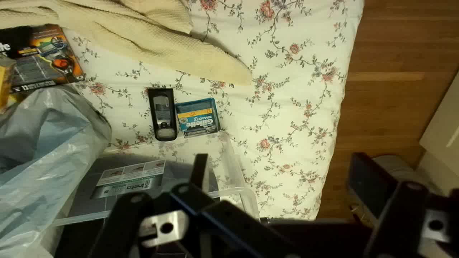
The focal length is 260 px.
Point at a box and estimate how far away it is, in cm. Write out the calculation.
Position in the image: (36, 46)
Endpoints: (35, 26), (45, 86)
Apparent size = √((45 - 35)² + (86 - 26)²) = 61 px
Real size ≈ 12.6 cm
Distance = focal length · real size / apparent size = 260 · 12.6 / 61 = 53.7 cm
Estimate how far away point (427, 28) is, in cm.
143.8
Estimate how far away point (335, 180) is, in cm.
203.9
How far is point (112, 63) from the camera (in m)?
0.59
